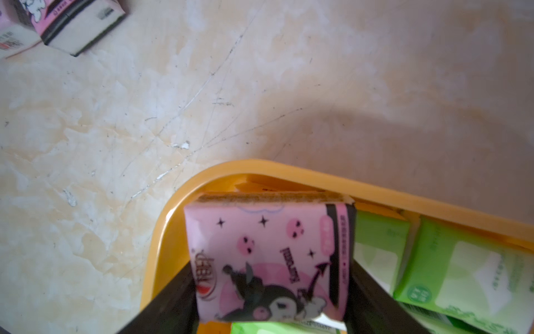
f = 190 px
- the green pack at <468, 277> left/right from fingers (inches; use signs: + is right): +4
